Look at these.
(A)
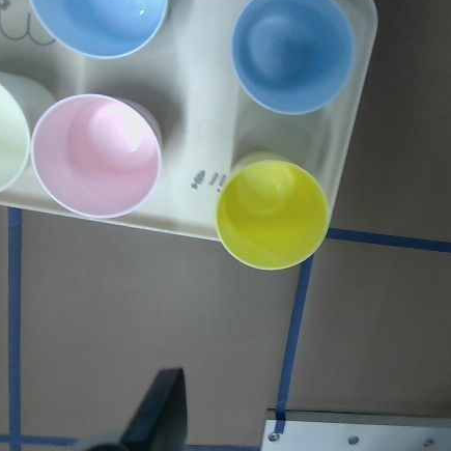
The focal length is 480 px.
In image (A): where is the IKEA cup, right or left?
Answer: left
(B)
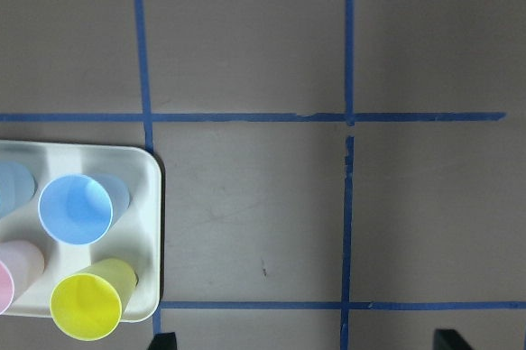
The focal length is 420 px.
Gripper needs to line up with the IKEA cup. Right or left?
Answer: left
